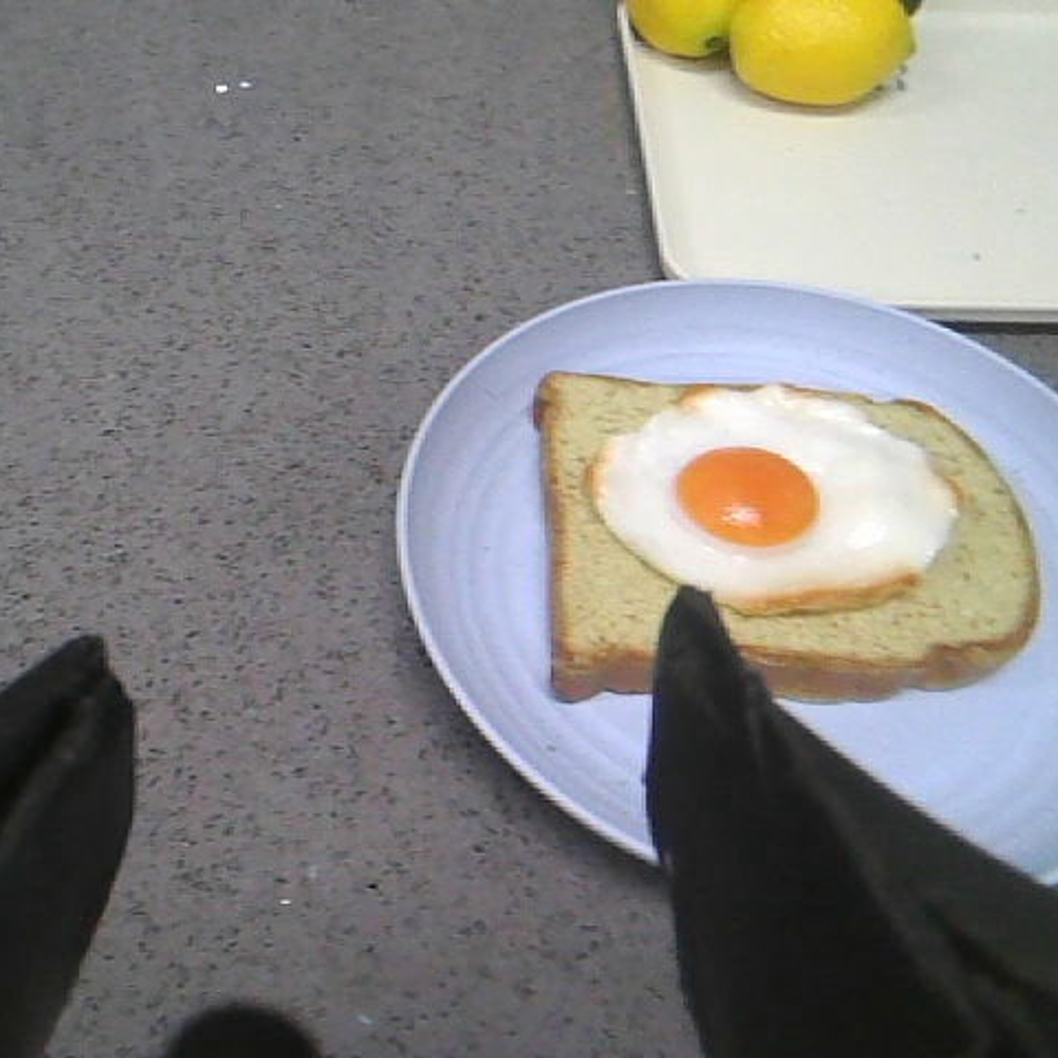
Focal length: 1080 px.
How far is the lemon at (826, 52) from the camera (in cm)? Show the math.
True size ~ 7.9 cm
Edge pixels: (732, 52), (911, 52)
Apparent size = 911 - 732 = 179 px
Distance = focal length * true size / apparent size = 1080 * 7.9 / 179 = 47.7 cm
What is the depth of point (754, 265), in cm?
44.1
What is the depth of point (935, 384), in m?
0.369
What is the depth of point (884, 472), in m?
0.321
